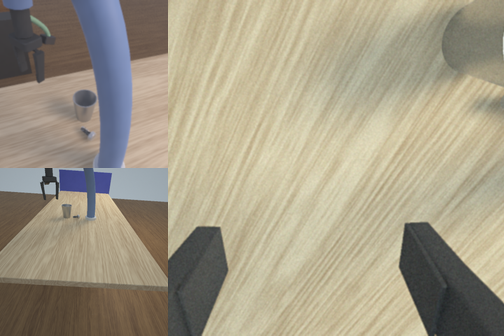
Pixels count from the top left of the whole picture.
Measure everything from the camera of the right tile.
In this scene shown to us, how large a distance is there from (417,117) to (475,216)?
0.147 meters

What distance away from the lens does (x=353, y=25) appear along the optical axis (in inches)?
8.62

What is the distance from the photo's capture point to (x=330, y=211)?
0.290 meters

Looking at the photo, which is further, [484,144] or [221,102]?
[484,144]

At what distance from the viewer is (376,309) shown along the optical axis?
359 millimetres

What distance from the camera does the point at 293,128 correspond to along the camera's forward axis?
24.9 centimetres

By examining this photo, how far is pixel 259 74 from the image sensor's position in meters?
0.226

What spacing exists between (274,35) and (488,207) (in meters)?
0.295

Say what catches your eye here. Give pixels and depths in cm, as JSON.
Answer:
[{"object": "cup", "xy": [488, 44], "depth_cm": 15.9}]

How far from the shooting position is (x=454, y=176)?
0.286 meters

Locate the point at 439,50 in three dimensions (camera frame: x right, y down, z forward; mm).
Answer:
(93, -106, 234)

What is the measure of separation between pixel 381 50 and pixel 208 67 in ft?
0.516

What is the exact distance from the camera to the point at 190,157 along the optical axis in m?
0.250

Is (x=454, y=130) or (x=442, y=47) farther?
(x=454, y=130)

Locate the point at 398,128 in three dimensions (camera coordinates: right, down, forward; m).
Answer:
(0.062, -0.039, 0.259)

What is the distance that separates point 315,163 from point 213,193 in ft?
0.389

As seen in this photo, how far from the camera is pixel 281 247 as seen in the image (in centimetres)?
30.4
